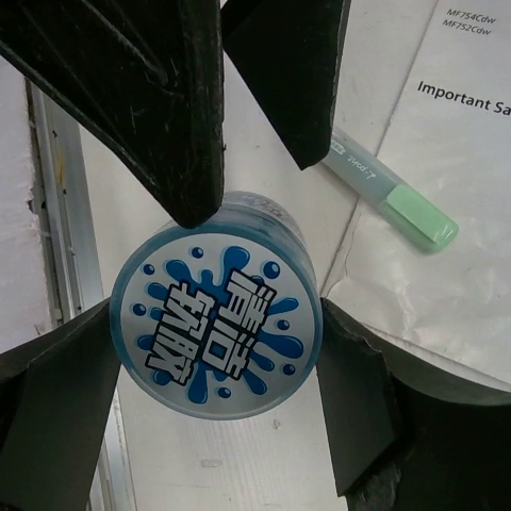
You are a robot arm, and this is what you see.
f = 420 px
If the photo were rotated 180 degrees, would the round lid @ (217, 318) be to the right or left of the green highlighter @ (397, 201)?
right

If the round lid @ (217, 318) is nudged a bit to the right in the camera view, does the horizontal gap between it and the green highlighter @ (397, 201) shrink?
yes

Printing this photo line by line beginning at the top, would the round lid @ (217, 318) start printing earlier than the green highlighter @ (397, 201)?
no

